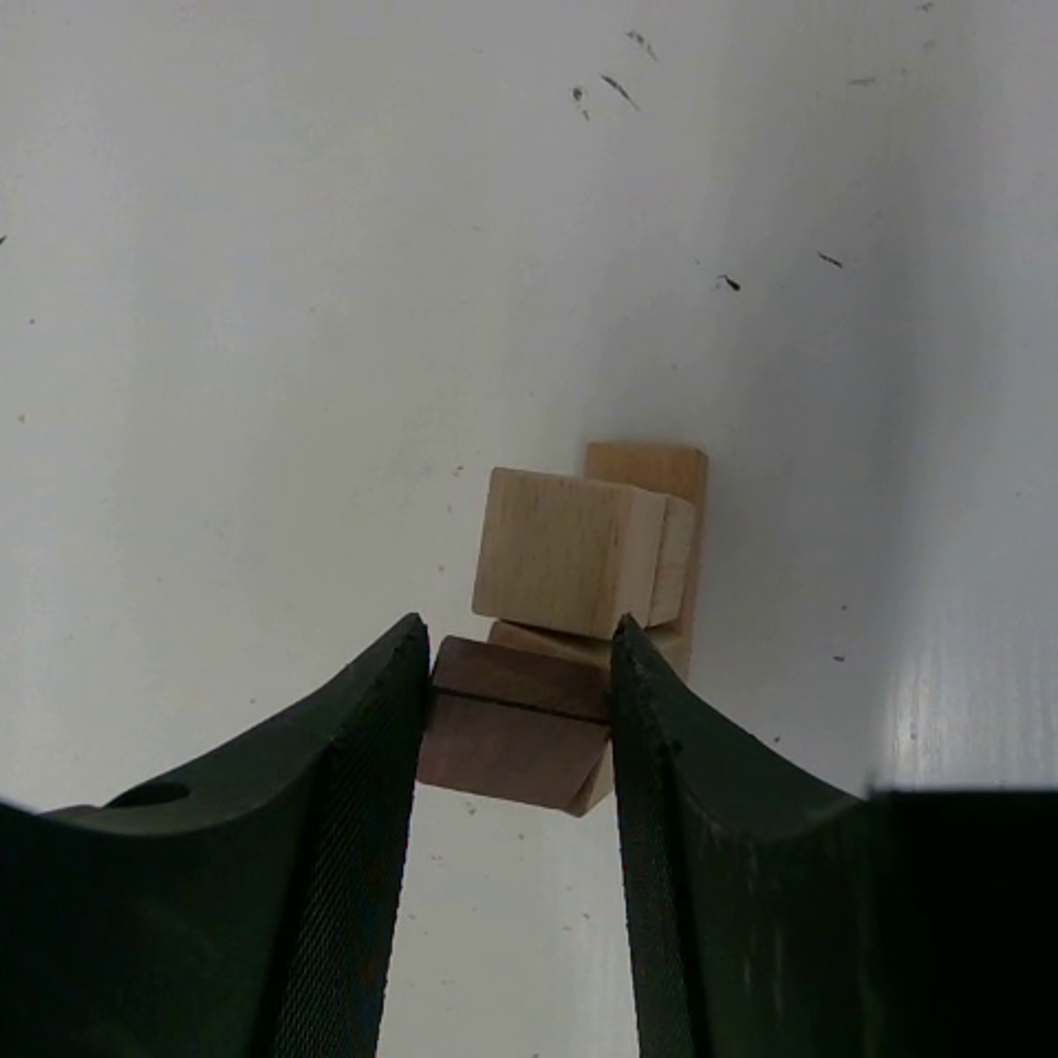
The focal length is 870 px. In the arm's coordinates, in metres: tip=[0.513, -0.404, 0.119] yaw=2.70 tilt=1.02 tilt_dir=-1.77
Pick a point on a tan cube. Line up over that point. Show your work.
Tan cube: pixel (567, 560)
Spot straight below the gripper: (555, 631)
Error right in the image ≈ 0.003 m
Error up in the image ≈ 0.013 m
Image right, in the arm's axes = (cos(yaw), sin(yaw)) = (cos(2.70), sin(2.70)) = (-0.904, 0.427)
Image up, in the arm's axes = (-sin(yaw), cos(yaw)) = (-0.427, -0.904)
Move = error right × image right + error up × image up = 0.003 × (-0.904, 0.427) + 0.013 × (-0.427, -0.904) = (-0.008, -0.010) m
New position = tip + move = (0.513, -0.404) + (-0.008, -0.010) = (0.505, -0.414) m
Length of the move = √((-0.008)² + (-0.010)²) = 0.013 m
Lined up to begin with (within 0.02 m)? 0.013 < 0.02, so yes
